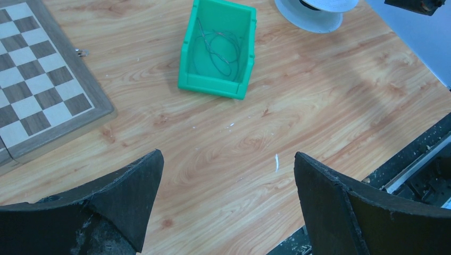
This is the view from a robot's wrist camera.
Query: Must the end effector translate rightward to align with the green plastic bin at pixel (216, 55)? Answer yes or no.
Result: no
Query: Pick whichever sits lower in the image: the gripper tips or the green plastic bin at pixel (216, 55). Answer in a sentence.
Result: In the image, the gripper tips appear lower than the green plastic bin at pixel (216, 55).
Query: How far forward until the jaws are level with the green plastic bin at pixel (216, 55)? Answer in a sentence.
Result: The axial distance from the jaws to the green plastic bin at pixel (216, 55) is 34.2 cm.
